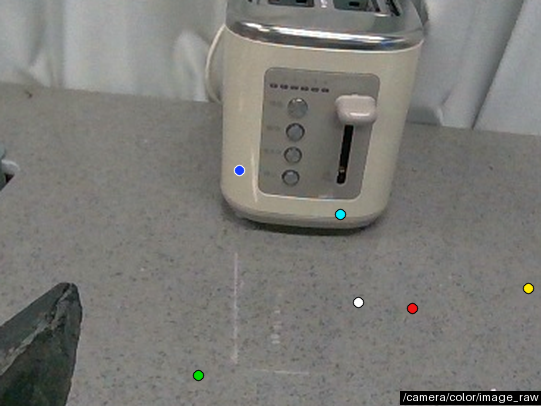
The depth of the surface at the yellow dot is 18.6in.
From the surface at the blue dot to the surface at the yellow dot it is 9.9in.
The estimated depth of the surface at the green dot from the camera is 14.8in.
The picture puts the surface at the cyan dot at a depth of 19.2in.
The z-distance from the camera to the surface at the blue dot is 18.8in.
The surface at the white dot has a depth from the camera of 17.5in.
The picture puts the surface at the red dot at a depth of 17.4in.
